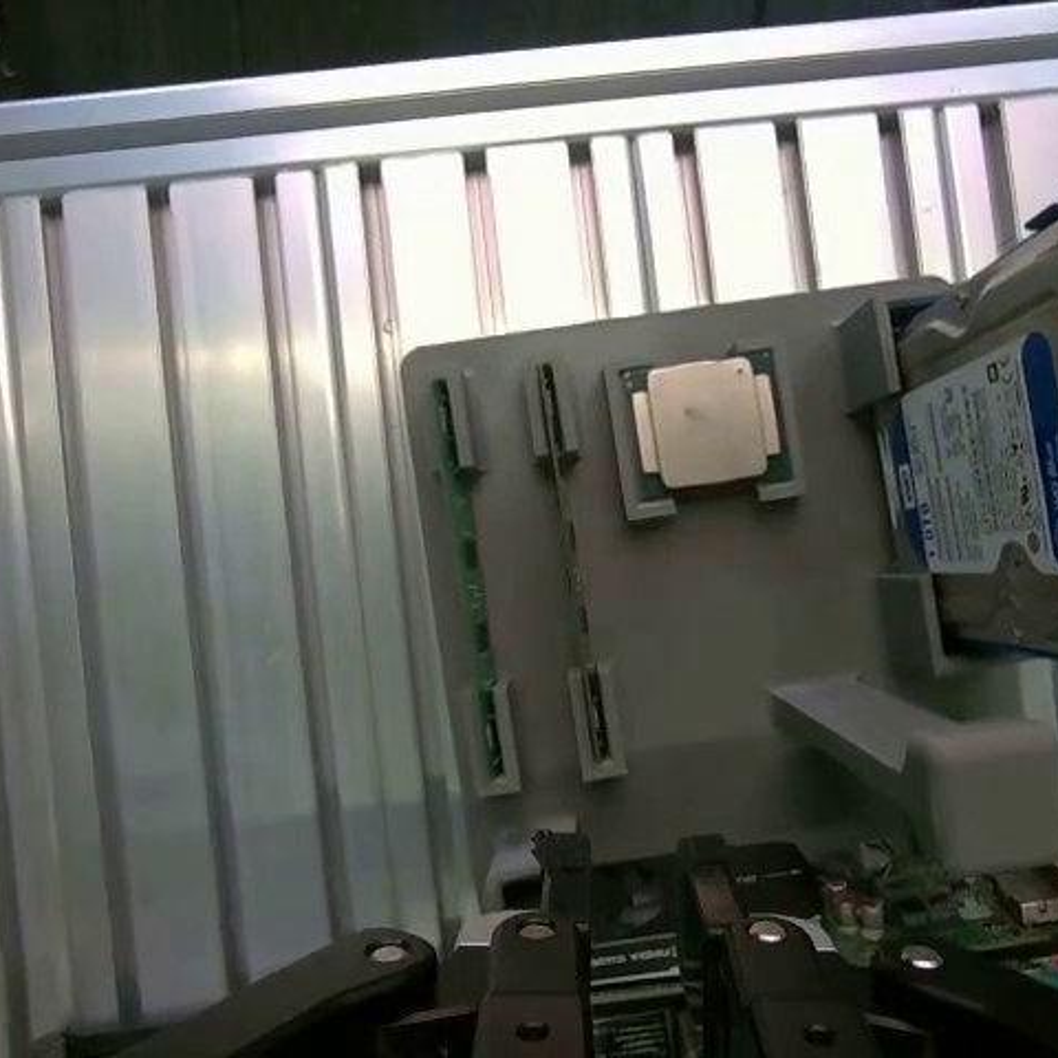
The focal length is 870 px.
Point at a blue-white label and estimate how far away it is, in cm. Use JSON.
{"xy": [977, 461], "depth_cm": 24.2}
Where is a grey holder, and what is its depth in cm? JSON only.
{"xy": [981, 787], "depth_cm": 17.8}
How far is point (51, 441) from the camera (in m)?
0.32
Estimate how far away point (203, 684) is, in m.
0.32
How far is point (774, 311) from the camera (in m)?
0.32
